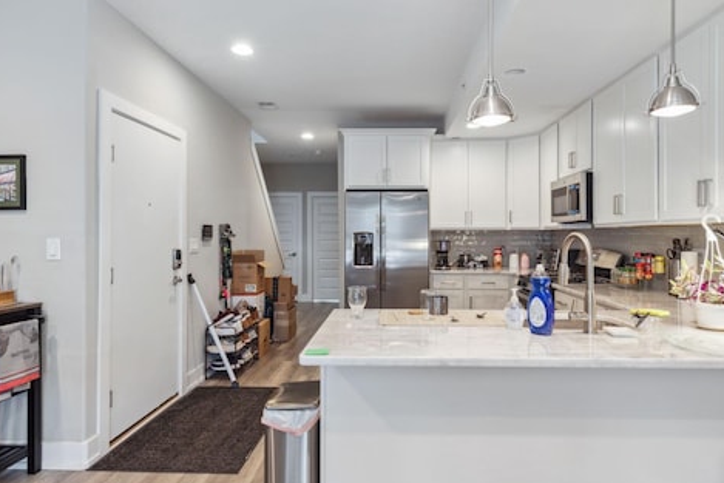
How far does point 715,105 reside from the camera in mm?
2287

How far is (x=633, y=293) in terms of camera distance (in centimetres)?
341

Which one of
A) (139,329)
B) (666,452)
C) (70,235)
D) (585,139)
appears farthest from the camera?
(585,139)

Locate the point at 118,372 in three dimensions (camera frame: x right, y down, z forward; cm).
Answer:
(-147, 80, 305)

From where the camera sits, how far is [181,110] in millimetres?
3910

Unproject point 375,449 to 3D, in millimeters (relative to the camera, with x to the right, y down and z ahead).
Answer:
(51, 744, 1763)

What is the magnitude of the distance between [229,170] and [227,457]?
295 cm

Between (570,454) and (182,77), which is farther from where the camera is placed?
(182,77)

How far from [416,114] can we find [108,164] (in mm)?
3391

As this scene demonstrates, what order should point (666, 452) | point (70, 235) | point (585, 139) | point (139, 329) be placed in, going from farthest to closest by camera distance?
point (585, 139)
point (139, 329)
point (70, 235)
point (666, 452)

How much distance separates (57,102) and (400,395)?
2402 mm

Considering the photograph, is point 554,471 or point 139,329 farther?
point 139,329

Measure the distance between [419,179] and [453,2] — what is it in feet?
8.26

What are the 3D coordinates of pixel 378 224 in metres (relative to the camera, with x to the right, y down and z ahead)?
(0.18, -0.18, 5.20)

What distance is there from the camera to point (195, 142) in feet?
13.7

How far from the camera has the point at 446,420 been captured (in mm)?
1750

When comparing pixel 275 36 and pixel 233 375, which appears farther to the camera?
pixel 233 375

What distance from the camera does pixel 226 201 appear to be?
4857 mm

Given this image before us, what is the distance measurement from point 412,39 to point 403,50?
0.67ft

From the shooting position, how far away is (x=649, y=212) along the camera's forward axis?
2.94 metres

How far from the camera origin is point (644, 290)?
3602 mm

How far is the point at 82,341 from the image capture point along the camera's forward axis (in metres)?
2.73

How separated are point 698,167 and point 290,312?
179 inches
